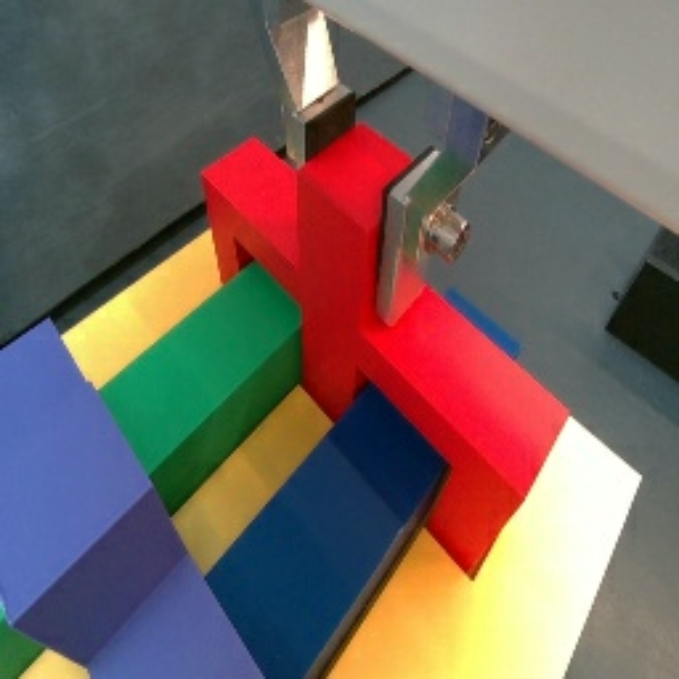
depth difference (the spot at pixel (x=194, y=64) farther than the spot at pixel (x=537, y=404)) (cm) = 19.7
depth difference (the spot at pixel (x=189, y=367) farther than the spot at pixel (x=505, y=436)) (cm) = 4.0
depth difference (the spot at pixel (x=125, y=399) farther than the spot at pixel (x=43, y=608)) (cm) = 7.6
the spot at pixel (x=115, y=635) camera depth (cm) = 10.6
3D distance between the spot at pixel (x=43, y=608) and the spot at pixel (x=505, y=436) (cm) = 11.9
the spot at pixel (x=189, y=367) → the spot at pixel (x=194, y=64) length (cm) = 24.3
